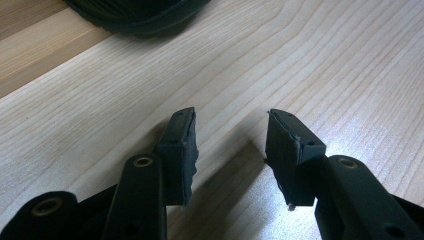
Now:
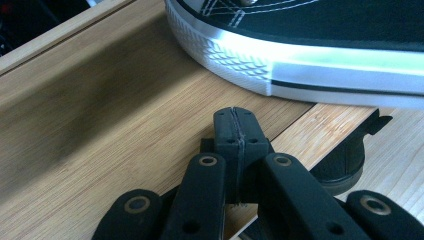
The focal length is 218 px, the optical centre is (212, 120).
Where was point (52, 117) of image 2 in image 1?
out of view
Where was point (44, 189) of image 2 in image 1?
out of view
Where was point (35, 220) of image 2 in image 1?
out of view
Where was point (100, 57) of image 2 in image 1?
out of view
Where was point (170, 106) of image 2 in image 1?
out of view
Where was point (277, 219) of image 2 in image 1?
on the gripper
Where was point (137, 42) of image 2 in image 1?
out of view
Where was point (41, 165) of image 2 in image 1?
out of view
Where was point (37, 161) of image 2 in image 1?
out of view
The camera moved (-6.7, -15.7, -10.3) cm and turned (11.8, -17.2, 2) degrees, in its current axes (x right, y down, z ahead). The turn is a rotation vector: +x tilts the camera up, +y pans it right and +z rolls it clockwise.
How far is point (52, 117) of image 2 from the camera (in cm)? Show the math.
In image 1: out of view, so can't triangulate
Depth ≈ 14.5 cm
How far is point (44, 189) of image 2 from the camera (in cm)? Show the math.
In image 1: out of view, so can't triangulate
Depth ≈ 11.8 cm
